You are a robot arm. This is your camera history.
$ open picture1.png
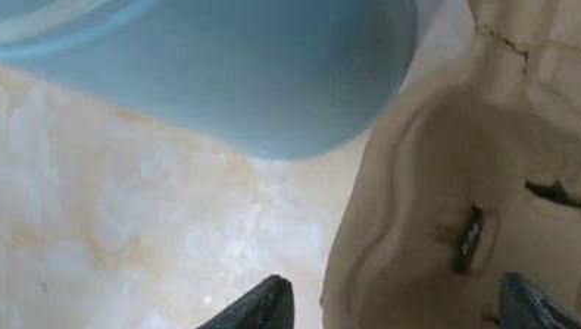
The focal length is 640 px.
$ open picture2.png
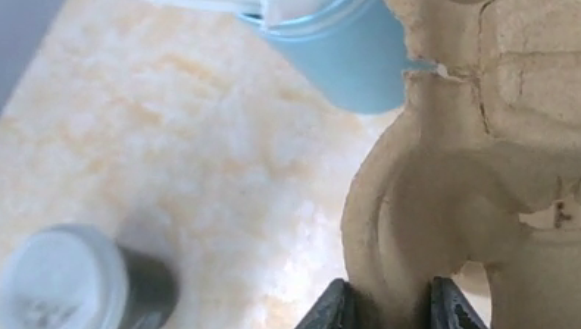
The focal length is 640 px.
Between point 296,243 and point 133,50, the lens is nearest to point 296,243.
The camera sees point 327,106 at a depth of 49.8 centimeters.
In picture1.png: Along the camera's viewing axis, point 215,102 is 17.9 centimeters out.
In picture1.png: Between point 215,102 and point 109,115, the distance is 12.4 centimeters.
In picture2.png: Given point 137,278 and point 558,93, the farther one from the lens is point 137,278.
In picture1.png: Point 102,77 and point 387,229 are 7.5 centimeters apart.
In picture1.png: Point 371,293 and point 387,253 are 1.1 centimeters apart.
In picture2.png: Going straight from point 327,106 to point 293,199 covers 7.6 centimeters.
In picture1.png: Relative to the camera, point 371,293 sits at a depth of 16.5 centimeters.
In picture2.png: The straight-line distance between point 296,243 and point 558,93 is 36.8 centimeters.
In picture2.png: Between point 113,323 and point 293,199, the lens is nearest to point 113,323.
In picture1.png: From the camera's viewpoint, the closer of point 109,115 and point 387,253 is point 387,253.
